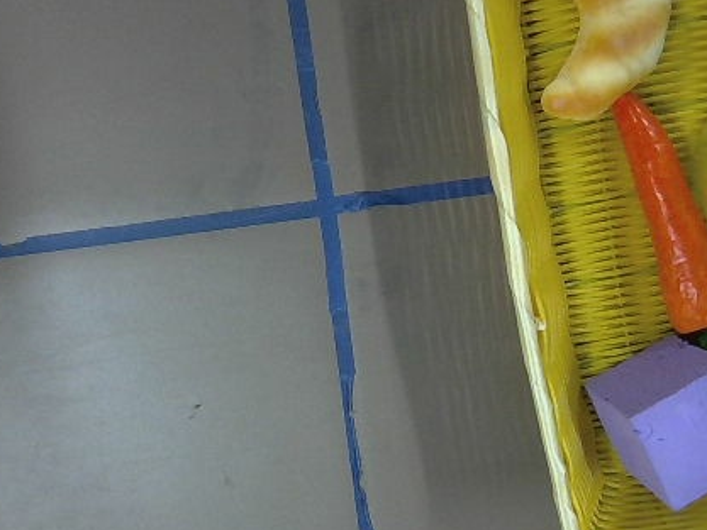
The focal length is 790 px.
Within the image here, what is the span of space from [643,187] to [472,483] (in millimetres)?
202

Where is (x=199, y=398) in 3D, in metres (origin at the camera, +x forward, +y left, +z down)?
(0.468, 0.092, 0.080)

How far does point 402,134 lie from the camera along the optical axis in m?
0.443

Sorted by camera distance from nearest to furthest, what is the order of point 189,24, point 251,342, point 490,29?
point 490,29 → point 189,24 → point 251,342

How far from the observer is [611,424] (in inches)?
16.99

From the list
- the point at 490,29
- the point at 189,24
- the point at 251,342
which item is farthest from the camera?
the point at 251,342

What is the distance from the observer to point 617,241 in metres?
0.447

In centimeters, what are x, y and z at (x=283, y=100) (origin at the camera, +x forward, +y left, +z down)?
(44.0, 3.8, -9.0)

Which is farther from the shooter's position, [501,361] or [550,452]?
[501,361]

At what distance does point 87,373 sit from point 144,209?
4.14 inches

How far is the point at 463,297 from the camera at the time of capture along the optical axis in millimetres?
459

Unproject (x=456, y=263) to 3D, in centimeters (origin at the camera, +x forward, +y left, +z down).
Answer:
(45.5, -6.0, -0.1)

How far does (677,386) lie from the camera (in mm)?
404

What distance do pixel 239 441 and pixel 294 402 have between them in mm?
42

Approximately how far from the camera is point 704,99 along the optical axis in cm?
43.9

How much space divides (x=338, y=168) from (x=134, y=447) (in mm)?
208

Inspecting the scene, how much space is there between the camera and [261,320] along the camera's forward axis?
46.0 centimetres

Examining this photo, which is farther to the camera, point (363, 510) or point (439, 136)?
point (363, 510)

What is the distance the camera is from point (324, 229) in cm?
45.2

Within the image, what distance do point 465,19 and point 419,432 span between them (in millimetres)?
238

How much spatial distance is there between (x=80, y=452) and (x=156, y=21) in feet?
0.840

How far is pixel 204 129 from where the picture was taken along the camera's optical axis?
44.2 cm
